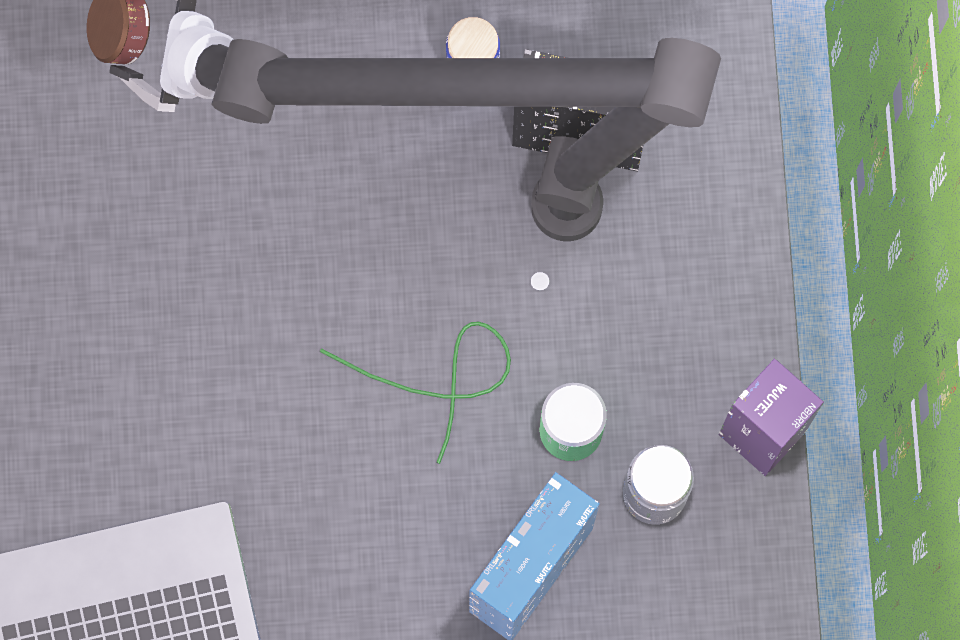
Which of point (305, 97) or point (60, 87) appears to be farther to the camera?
point (60, 87)

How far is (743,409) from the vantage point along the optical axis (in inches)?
138.57

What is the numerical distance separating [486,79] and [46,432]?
81.3cm

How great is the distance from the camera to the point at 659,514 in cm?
361.2

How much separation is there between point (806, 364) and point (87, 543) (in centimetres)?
131.2

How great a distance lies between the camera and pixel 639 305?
3.750 metres

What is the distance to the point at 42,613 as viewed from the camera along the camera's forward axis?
3661 mm

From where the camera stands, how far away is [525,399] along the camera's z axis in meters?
3.727

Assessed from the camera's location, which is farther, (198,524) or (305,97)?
(198,524)

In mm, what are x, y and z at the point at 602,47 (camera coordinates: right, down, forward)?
(147, -327, 3815)

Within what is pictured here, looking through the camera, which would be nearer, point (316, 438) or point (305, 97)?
point (305, 97)

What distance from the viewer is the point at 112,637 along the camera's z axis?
3.655 meters

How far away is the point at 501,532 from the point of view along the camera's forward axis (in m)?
3.694

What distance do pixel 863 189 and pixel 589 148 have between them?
1033 mm

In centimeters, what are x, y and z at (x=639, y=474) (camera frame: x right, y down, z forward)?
(17.9, 17.4, 357.2)

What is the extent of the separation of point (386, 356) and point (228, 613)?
354mm

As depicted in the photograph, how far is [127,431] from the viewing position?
371.7cm
